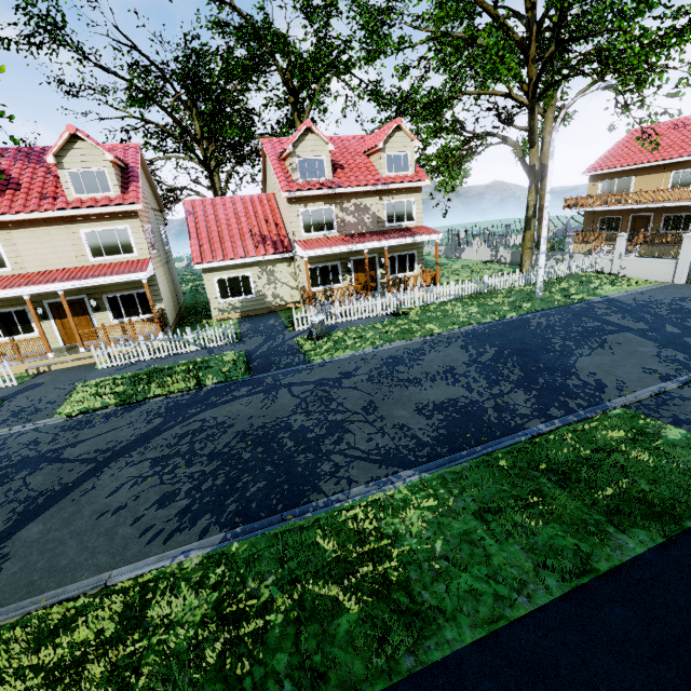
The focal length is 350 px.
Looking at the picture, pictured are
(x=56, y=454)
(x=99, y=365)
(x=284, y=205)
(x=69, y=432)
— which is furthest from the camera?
(x=284, y=205)

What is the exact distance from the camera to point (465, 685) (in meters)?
3.73

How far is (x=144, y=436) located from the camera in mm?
9336

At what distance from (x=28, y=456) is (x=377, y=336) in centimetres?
1173

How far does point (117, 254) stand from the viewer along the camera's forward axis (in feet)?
53.6

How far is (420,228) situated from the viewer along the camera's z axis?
66.8ft

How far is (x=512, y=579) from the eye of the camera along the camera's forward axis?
475 centimetres

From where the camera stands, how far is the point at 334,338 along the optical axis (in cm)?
1524

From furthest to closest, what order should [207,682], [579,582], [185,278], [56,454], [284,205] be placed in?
[185,278] → [284,205] → [56,454] → [579,582] → [207,682]

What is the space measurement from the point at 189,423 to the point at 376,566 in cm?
678

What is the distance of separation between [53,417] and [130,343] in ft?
17.7

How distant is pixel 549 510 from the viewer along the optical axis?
226 inches

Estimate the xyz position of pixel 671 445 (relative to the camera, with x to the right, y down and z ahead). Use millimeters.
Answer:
(6496, 1993, 6895)

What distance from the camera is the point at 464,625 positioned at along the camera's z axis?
4.27 metres

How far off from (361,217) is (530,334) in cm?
1113

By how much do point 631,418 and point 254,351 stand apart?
12.5 metres

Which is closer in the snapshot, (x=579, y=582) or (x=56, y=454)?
(x=579, y=582)

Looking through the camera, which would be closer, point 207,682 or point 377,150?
point 207,682

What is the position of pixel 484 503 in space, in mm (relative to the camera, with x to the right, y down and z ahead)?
(2425, 2765, 6039)

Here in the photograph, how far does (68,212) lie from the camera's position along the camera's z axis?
14.9 metres

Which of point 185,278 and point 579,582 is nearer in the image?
point 579,582

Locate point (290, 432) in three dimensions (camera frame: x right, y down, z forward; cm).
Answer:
(-139, 222, 882)

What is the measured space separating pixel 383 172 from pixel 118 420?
17.4 m
